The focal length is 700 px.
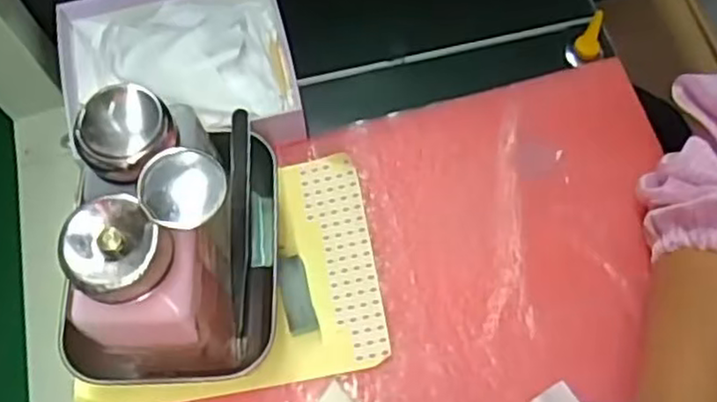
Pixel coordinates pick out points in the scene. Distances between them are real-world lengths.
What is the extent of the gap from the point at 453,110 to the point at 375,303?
134mm

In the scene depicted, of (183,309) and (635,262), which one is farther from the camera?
(635,262)

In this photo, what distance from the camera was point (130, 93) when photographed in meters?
0.297

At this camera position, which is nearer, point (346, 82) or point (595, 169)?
point (595, 169)

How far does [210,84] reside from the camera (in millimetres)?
406

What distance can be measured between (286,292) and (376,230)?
0.065 meters

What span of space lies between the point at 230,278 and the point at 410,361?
0.105 m

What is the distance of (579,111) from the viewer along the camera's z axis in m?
0.436

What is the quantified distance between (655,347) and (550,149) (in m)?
0.139

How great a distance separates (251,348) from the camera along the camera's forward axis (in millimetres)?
378

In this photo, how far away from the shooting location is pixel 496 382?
368 millimetres

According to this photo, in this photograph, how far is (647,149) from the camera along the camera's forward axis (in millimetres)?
423

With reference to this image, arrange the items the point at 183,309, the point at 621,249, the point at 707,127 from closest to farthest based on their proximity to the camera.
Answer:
the point at 183,309, the point at 707,127, the point at 621,249

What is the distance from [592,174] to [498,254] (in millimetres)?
80

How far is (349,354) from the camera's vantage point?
1.223 ft

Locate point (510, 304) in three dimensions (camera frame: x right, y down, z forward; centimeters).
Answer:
(8.3, 5.7, 38.3)

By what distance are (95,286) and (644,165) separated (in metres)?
0.317

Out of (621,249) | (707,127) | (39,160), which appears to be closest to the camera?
(707,127)

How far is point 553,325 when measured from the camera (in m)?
0.379

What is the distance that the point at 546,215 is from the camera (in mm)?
406

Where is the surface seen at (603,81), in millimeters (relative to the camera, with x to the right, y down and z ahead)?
(155, -76, 443)

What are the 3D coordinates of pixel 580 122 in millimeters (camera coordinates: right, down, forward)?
(137, -49, 434)

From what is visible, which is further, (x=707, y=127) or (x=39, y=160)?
(x=39, y=160)
